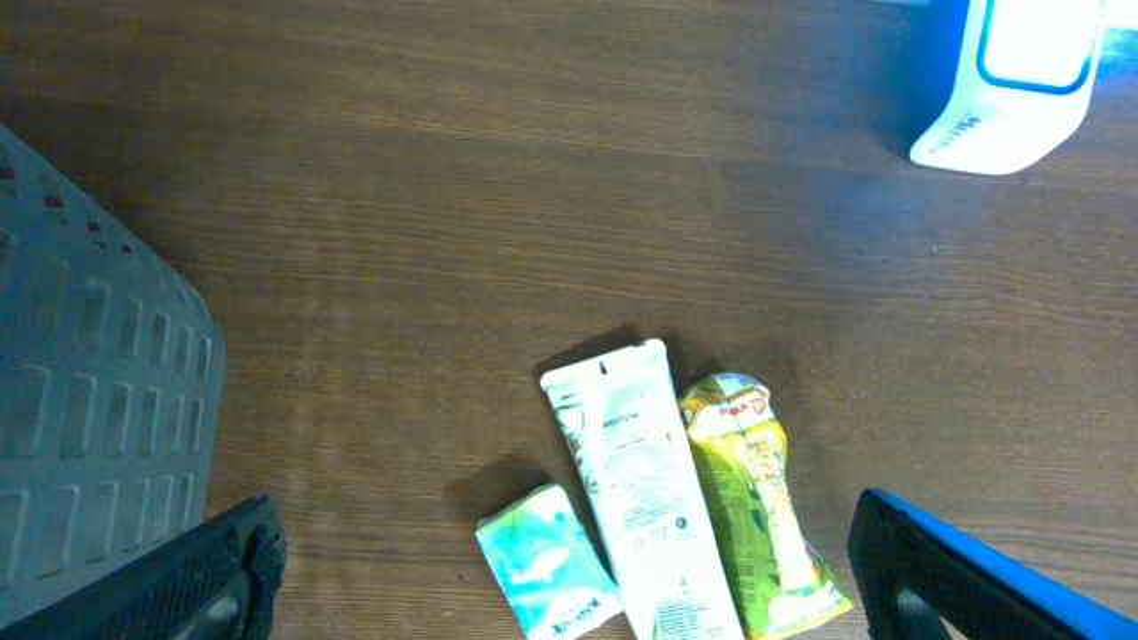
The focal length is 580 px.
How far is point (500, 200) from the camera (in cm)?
38.1
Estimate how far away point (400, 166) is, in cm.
38.0
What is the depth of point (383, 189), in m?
0.375
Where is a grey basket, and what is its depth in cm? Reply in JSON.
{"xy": [112, 345], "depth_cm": 21.4}
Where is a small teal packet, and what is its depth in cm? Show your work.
Position in the image: (555, 580)
Endpoints: (506, 591), (591, 545)
Apparent size = √((591 - 506)² + (591 - 545)²) = 97 px
Real size ≈ 5.0 cm
Distance = focal length × real size / apparent size = 580 × 5.0 / 97 = 29.9 cm
